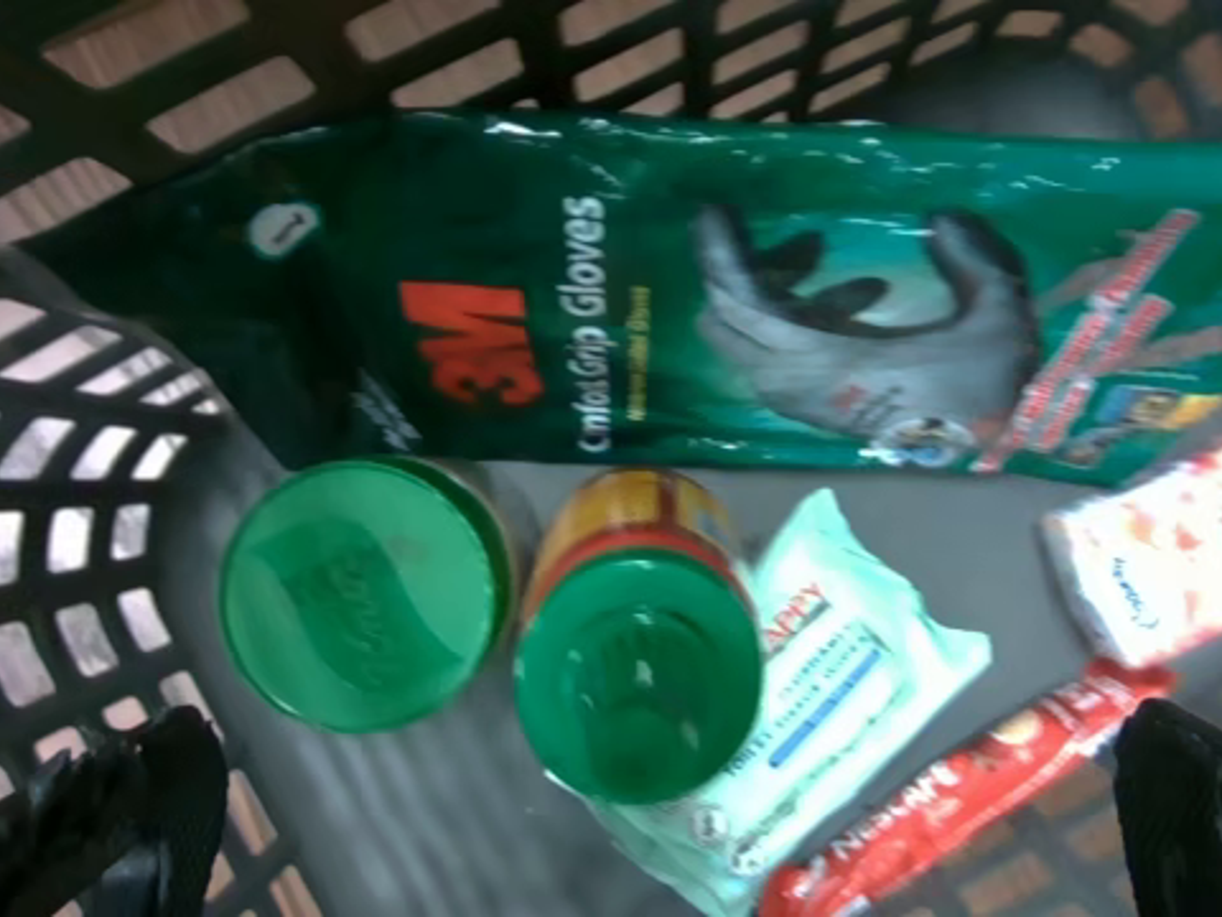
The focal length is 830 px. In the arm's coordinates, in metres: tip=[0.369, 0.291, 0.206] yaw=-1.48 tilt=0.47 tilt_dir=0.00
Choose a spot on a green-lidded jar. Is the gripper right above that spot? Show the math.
Green-lidded jar: at (640, 648)
Where the gripper would land: (672, 662)
Error right in the image ≈ -0.006 m
Error up in the image ≈ 0.003 m
Image right, in the arm's axes = (cos(yaw), sin(yaw)) = (cos(-1.48), sin(-1.48)) = (0.091, -0.996)
Image up, in the arm's axes = (-sin(yaw), cos(yaw)) = (0.996, 0.091)
Move = error right × image right + error up × image up = -0.006 × (0.091, -0.996) + 0.003 × (0.996, 0.091) = (0.002, 0.006) m
New position = tip + move = (0.369, 0.291) + (0.002, 0.006) = (0.371, 0.297) m
Distance to move = √(0.002² + 0.006²) = 0.006 m
Lined up (within 0.02 m)? 0.006 < 0.02, so yes
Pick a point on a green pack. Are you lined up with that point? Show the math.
Green pack: at (553, 289)
Where the gripper would land: (672, 662)
Error right in the image ≈ -0.027 m
Error up in the image ≈ 0.074 m
Image right, in the arm's axes = (cos(yaw), sin(yaw)) = (cos(-1.48), sin(-1.48)) = (0.091, -0.996)
Image up, in the arm's axes = (-sin(yaw), cos(yaw)) = (0.996, 0.091)
Move = error right × image right + error up × image up = -0.027 × (0.091, -0.996) + 0.074 × (0.996, 0.091) = (0.071, 0.034) m
New position = tip + move = (0.369, 0.291) + (0.071, 0.034) = (0.440, 0.325) m
Distance to move = √(0.071² + 0.034²) = 0.079 m
Lined up (within 0.02 m)? 0.079 ≥ 0.02, so no
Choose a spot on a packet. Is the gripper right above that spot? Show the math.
Packet: at (871, 663)
Where the gripper would land: (672, 662)
Error right in the image ≈ 0.066 m
Error up in the image ≈ -0.027 m
Image right, in the arm's axes = (cos(yaw), sin(yaw)) = (cos(-1.48), sin(-1.48)) = (0.091, -0.996)
Image up, in the arm's axes = (-sin(yaw), cos(yaw)) = (0.996, 0.091)
Move = error right × image right + error up × image up = 0.066 × (0.091, -0.996) + (-0.027) × (0.996, 0.091) = (-0.021, -0.068) m
New position = tip + move = (0.369, 0.291) + (-0.021, -0.068) = (0.348, 0.223) m
Distance to move = √((-0.021)² + (-0.068)²) = 0.071 m
Lined up (within 0.02 m)? 0.071 ≥ 0.02, so no
